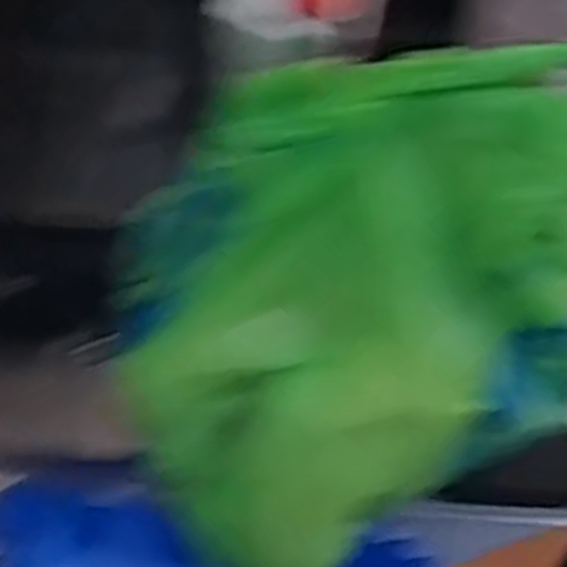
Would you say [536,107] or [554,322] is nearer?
[536,107]

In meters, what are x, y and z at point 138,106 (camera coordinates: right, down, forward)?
(-0.101, -0.122, 0.697)

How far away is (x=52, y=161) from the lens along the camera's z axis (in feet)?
2.230

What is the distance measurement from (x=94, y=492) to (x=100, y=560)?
120 millimetres

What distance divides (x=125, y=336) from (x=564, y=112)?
0.273 m

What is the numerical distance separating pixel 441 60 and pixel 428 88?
0.014m

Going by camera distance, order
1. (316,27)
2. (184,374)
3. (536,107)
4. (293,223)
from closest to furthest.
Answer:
1. (536,107)
2. (293,223)
3. (184,374)
4. (316,27)

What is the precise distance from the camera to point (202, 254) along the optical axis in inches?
21.55

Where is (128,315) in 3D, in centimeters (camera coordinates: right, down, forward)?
(-9.2, 1.9, 58.4)

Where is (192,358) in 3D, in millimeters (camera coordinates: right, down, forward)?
(-52, 43, 562)

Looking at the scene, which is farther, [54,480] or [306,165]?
[54,480]

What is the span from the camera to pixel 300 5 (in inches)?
26.47

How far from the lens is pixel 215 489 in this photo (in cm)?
57.9

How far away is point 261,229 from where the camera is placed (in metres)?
0.522

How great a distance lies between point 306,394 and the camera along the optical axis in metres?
0.541

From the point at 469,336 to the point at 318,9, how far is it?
0.898 feet

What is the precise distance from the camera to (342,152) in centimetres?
48.9

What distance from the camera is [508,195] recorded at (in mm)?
475

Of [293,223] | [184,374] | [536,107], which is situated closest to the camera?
[536,107]

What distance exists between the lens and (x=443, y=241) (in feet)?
1.619

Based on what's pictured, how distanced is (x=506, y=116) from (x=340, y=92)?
7.9 centimetres

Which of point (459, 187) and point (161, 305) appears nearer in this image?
point (459, 187)

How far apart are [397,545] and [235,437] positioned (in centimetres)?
13.3
